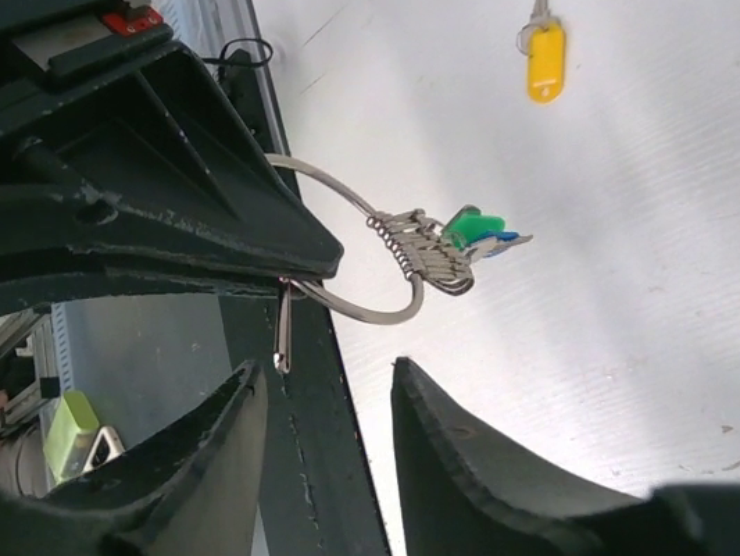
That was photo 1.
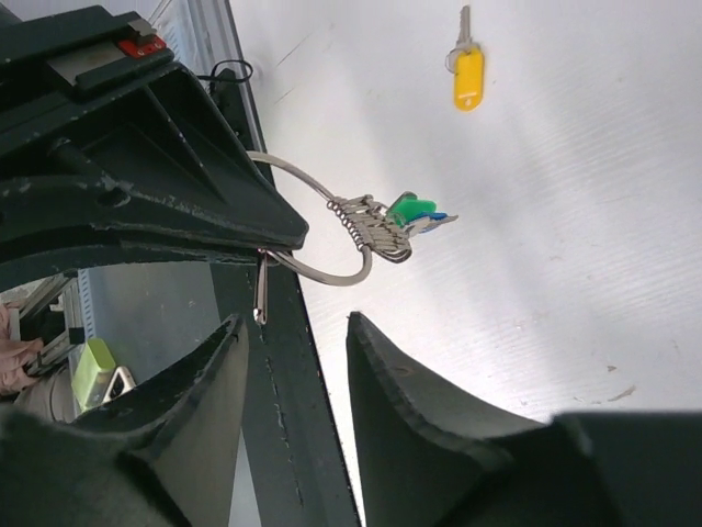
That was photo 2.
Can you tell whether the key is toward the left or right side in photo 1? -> right
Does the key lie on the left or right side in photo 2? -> right
